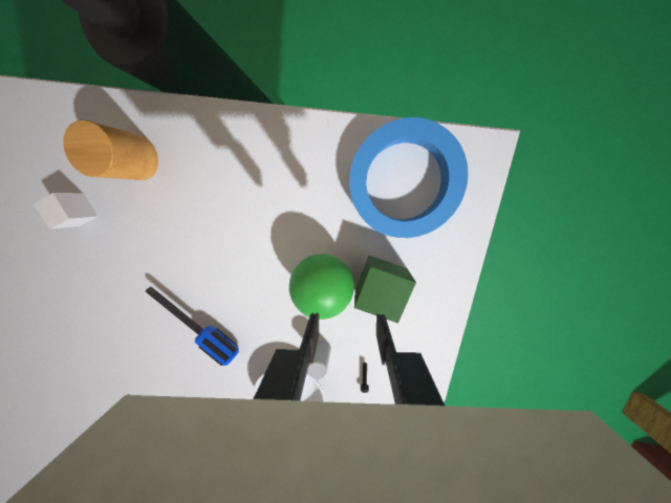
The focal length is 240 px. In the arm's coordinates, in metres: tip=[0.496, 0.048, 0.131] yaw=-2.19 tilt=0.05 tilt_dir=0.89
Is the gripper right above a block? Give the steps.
Block: pixel (65, 210)
Where the gripper would land: (350, 287)
Offset right in the picture ~ -0.311 m
Offset up in the picture ~ 0.074 m
Picture right, in the arm's axes = (cos(yaw), sin(yaw)) = (cos(-2.19), sin(-2.19)) = (-0.580, -0.814)
Picture up, in the arm's axes = (-sin(yaw), cos(yaw)) = (0.814, -0.580)
Move = offset right * picture right + offset up * picture up = -0.311 * (-0.580, -0.814) + 0.074 * (0.814, -0.580) = (0.241, 0.210) m
Goal = tip + move = (0.496, 0.048) + (0.241, 0.210) = (0.737, 0.258) m
Length of the move = sqrt(0.241**2 + 0.210**2) = 0.320 m
Lined up (within 0.02 m)? 0.320 >= 0.02, so no
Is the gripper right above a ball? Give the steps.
Ball: pixel (321, 286)
Where the gripper would land: (350, 287)
Offset right in the picture ~ -0.026 m
Offset up in the picture ~ 0.007 m
Picture right, in the arm's axes = (cos(yaw), sin(yaw)) = (cos(-2.19), sin(-2.19)) = (-0.580, -0.814)
Picture up, in the arm's axes = (-sin(yaw), cos(yaw)) = (0.814, -0.580)
Move = offset right * picture right + offset up * picture up = -0.026 * (-0.580, -0.814) + 0.007 * (0.814, -0.580) = (0.021, 0.017) m
Goal = tip + move = (0.496, 0.048) + (0.021, 0.017) = (0.517, 0.065) m
Length of the move = sqrt(0.021**2 + 0.017**2) = 0.027 m
Lined up (within 0.02 m)? 0.027 >= 0.02, so no
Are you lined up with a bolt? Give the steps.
Bolt: pixel (364, 385)
Where the gripper would land: (350, 287)
Offset right in the picture ~ 0.016 m
Offset up in the picture ~ -0.143 m
Picture right, in the arm's axes = (cos(yaw), sin(yaw)) = (cos(-2.19), sin(-2.19)) = (-0.580, -0.814)
Picture up, in the arm's axes = (-sin(yaw), cos(yaw)) = (0.814, -0.580)
Move = offset right * picture right + offset up * picture up = 0.016 * (-0.580, -0.814) + (-0.143) * (0.814, -0.580) = (-0.126, 0.070) m
Goal = tip + move = (0.496, 0.048) + (-0.126, 0.070) = (0.370, 0.118) m
Length of the move = sqrt((-0.126)**2 + 0.070**2) = 0.144 m
Lined up (within 0.02 m)? 0.144 >= 0.02, so no
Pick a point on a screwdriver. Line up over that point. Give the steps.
Screwdriver: pixel (206, 337)
Where the gripper would land: (350, 287)
Offset right in the picture ~ -0.173 m
Offset up in the picture ~ -0.078 m
Picture right, in the arm's axes = (cos(yaw), sin(yaw)) = (cos(-2.19), sin(-2.19)) = (-0.580, -0.814)
Picture up, in the arm's axes = (-sin(yaw), cos(yaw)) = (0.814, -0.580)
Move = offset right * picture right + offset up * picture up = -0.173 * (-0.580, -0.814) + (-0.078) * (0.814, -0.580) = (0.037, 0.186) m
Goal = tip + move = (0.496, 0.048) + (0.037, 0.186) = (0.533, 0.234) m
Length of the move = sqrt(0.037**2 + 0.186**2) = 0.190 m
Already lined up (within 0.02 m)? 0.190 >= 0.02, so no
